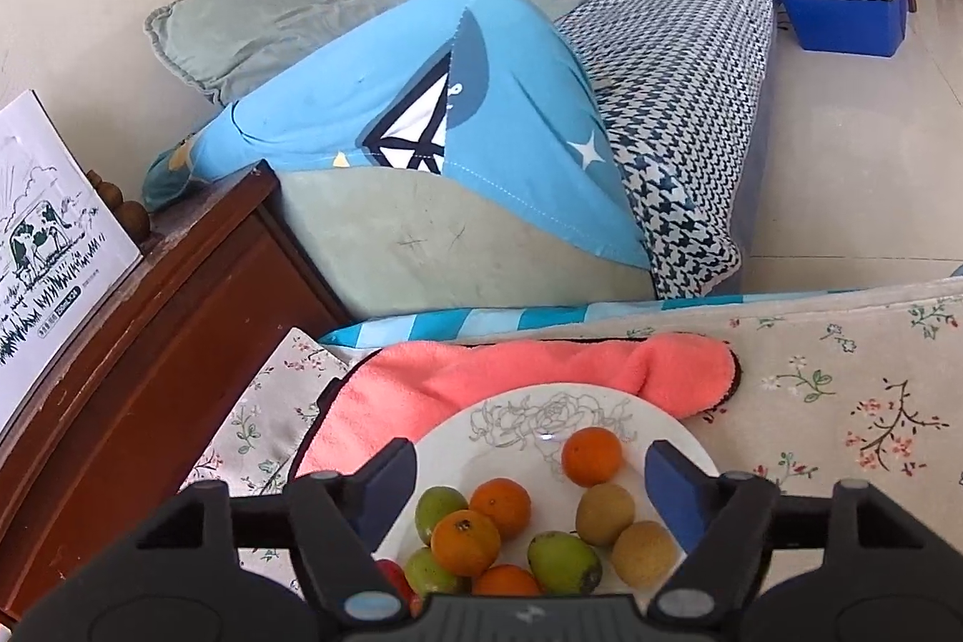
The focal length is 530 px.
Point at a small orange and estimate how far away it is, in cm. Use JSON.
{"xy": [593, 451], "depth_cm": 24.7}
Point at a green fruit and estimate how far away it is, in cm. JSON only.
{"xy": [561, 561], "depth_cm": 21.2}
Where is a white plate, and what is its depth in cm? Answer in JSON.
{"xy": [513, 435], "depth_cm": 29.6}
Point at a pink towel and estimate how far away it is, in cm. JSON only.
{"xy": [406, 390], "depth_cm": 34.4}
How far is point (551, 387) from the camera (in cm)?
30.2
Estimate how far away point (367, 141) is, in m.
0.359
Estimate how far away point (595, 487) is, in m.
0.234
